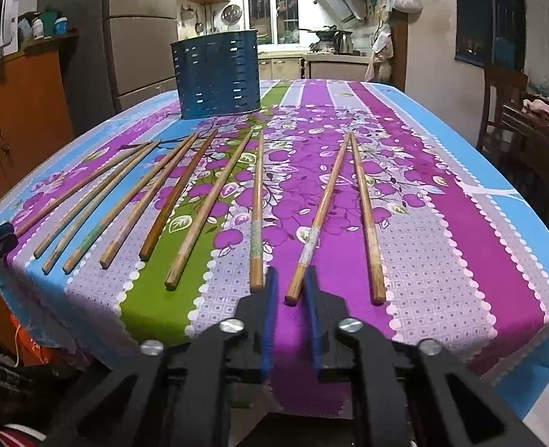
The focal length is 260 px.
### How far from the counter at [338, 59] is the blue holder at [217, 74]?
about 1488 mm

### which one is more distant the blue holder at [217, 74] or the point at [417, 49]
the point at [417, 49]

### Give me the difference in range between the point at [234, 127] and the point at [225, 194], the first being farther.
about 139 mm

